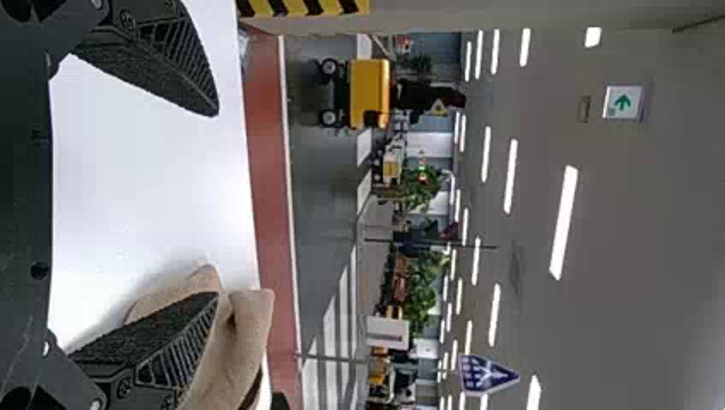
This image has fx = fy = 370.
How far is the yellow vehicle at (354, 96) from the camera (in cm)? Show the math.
True size ≈ 72.0 cm
Endpoints: (354, 60), (354, 128)
Apparent size = 128 − 60 = 68 px
Depth = focal length × true size / apparent size = 370 × 72.0 / 68 = 391.8 cm
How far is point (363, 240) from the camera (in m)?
7.085
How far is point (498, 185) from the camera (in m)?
7.284
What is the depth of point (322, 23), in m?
2.211
